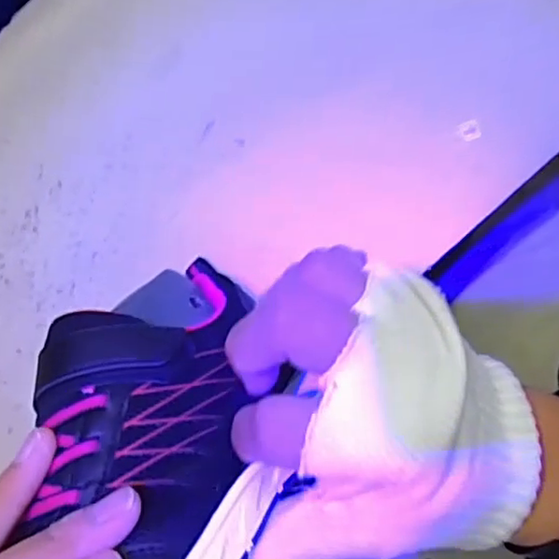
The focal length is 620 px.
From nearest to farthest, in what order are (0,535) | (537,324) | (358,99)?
(0,535), (358,99), (537,324)

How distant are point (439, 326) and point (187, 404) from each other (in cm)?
10.1

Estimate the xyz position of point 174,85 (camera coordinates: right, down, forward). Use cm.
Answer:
(-5.8, -10.7, 33.8)

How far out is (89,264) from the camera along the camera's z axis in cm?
34.3

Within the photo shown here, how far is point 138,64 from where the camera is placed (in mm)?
338

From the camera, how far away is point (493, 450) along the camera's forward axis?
235mm

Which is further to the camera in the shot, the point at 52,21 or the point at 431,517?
the point at 52,21

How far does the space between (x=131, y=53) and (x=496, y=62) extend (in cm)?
19.5

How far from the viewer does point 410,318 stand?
231 mm

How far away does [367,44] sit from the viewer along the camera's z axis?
33.7 centimetres

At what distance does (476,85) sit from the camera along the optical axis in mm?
325

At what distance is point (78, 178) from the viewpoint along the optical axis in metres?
0.343

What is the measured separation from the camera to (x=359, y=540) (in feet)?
0.755

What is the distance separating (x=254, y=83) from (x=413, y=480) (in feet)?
0.735

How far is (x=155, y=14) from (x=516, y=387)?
26.3cm

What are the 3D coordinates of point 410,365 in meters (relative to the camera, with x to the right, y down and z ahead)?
(0.045, 0.030, 0.217)

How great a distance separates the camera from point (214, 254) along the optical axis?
0.337 metres

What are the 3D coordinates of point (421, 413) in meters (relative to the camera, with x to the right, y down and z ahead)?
(0.047, 0.044, 0.207)

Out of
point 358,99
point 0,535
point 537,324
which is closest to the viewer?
point 0,535

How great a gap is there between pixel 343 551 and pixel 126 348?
114mm

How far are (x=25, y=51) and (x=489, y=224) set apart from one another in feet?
1.216

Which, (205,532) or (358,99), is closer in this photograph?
(205,532)

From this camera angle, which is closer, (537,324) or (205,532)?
(205,532)
